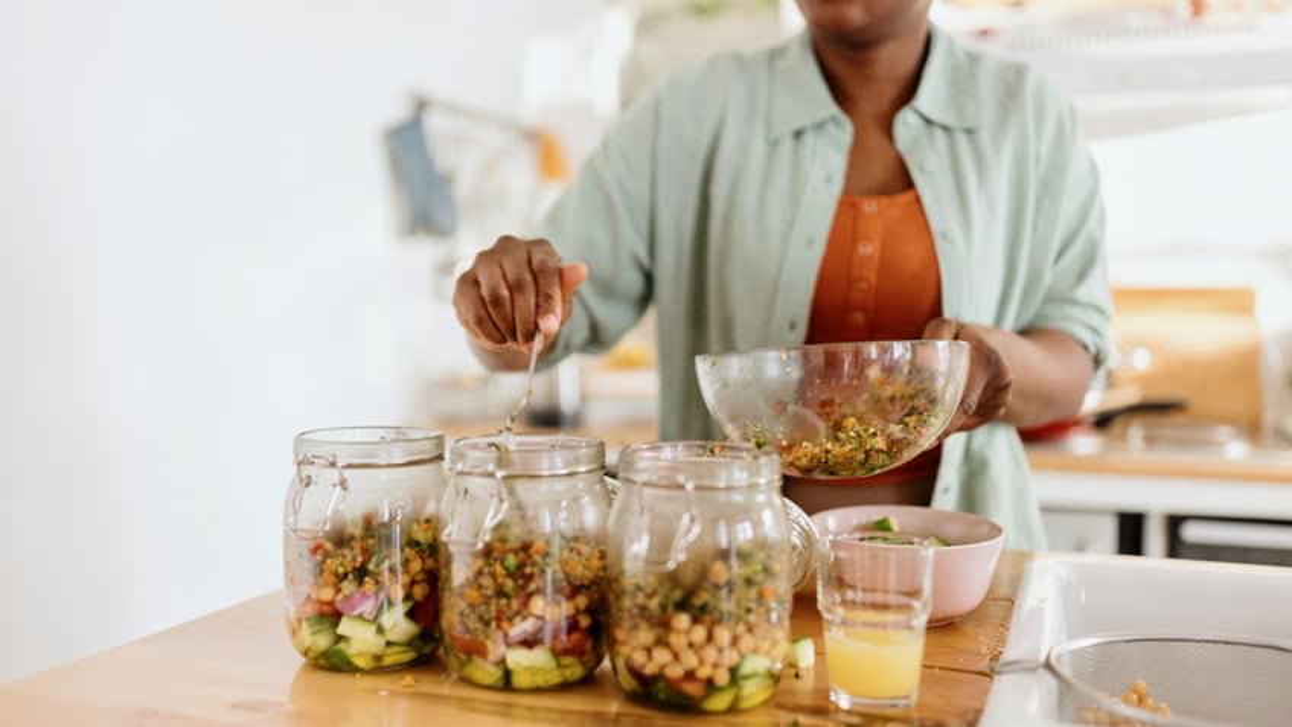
grip width for the glass mason jar at (701,573) = 117 mm
true length of the white ceramic bowl = 129 mm
the drinking glass grasp width = 65 mm
lens-to-white ceramic bowl distance = 1201 mm
